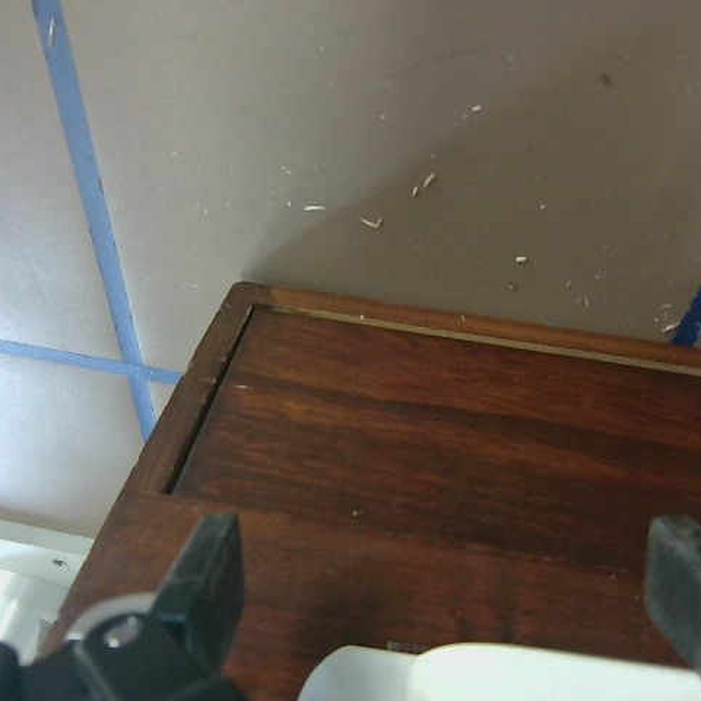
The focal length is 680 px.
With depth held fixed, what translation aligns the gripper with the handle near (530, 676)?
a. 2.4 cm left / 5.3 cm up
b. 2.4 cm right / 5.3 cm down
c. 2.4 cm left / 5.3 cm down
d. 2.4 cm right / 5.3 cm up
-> b
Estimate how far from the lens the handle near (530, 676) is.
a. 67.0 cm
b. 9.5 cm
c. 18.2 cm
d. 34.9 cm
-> c
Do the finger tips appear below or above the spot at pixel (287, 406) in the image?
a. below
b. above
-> a
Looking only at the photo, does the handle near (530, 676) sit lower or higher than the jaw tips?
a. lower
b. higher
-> a
